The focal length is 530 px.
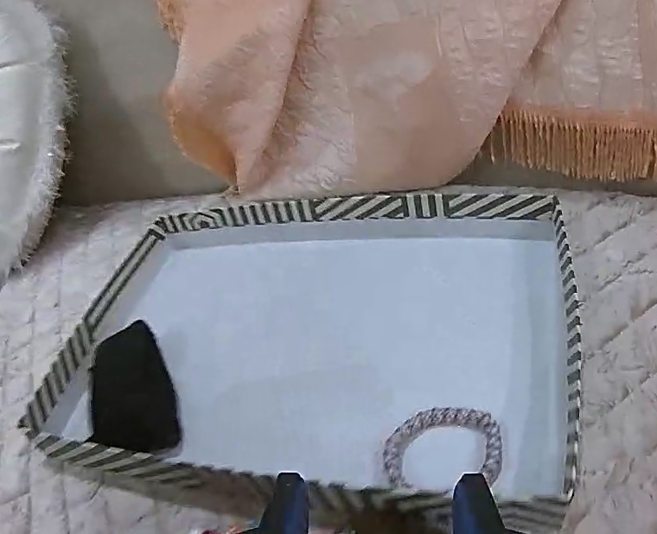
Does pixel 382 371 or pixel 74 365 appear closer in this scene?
pixel 382 371

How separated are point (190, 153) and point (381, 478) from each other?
368 mm

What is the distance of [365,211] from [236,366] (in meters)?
0.148

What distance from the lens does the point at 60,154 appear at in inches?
20.27

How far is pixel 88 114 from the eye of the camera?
0.598 m

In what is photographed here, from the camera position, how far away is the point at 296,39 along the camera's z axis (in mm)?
424

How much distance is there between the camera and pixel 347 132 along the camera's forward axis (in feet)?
1.478

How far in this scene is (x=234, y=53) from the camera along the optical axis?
1.409 ft

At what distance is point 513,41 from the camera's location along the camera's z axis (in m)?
0.341

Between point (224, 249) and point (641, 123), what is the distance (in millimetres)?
347

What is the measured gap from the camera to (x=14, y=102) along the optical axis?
487 mm

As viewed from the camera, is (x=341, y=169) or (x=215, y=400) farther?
(x=341, y=169)

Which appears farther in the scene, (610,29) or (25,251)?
(25,251)

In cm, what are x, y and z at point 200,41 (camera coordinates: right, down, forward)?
(-11.5, -20.2, 43.5)

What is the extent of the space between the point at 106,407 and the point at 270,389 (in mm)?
100

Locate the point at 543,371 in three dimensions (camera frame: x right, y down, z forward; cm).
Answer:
(11.8, 5.5, 27.2)

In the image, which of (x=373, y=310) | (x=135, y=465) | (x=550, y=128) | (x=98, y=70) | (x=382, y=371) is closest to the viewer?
(x=135, y=465)

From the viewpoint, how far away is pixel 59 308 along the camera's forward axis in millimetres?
465

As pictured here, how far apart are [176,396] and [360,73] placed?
288 mm

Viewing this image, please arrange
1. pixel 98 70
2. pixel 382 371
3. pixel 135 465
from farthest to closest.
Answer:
pixel 98 70 → pixel 382 371 → pixel 135 465

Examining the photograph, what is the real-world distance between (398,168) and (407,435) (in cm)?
24.6

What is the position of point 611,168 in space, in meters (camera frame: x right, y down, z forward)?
(0.216, -0.084, 0.370)

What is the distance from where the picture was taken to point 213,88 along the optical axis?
45.4cm
